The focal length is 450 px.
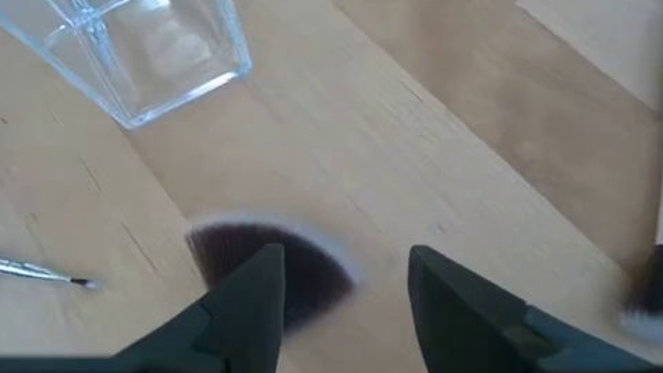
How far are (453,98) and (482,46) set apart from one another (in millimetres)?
24

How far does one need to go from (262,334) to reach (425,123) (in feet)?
0.344

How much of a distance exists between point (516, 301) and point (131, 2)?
0.188 meters

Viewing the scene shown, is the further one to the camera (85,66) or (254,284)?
(85,66)

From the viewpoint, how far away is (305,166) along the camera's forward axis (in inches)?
6.22

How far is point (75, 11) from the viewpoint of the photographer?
18.9 cm

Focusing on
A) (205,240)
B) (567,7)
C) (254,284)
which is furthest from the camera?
(567,7)

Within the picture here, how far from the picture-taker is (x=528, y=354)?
0.200 ft

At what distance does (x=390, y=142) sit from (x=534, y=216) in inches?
2.04

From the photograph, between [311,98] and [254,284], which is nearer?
[254,284]

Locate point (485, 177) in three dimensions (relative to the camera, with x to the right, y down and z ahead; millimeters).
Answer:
(51, -3, 152)

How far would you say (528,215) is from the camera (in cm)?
14.7

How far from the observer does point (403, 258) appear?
0.145m

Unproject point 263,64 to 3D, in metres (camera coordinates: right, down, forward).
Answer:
(-0.026, -0.047, 0.173)

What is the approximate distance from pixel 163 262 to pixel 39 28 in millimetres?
122

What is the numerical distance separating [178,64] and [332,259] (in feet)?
0.322

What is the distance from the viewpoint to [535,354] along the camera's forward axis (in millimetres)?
61

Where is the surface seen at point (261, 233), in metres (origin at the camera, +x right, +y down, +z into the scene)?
(-0.024, 0.016, 0.150)

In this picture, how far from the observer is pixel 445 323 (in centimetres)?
8.4

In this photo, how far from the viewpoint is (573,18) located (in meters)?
0.169

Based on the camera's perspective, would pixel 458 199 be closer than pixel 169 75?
Yes

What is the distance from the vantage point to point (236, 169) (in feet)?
0.523

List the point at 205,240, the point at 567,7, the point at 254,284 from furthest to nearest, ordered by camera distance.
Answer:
the point at 567,7, the point at 205,240, the point at 254,284
